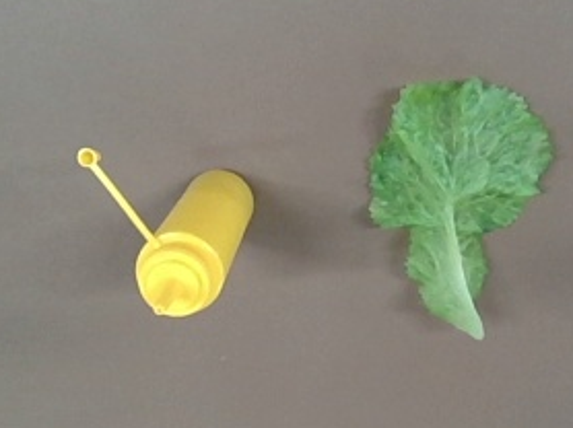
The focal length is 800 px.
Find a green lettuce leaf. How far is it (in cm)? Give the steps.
Position in the image: (456, 167)
Opposite edges: (414, 278), (490, 85)
Size in pixels = sqrt((490 - 414)**2 + (278 - 85)**2) = 207 px
Actual size ~ 13.8 cm
Depth = focal length * actual size / size in pixels = 800 * 13.8 / 207 = 53.3 cm
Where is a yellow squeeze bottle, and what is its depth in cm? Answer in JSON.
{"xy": [186, 260], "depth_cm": 41.3}
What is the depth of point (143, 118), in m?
0.541
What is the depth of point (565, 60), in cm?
51.5
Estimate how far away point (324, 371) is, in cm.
60.0
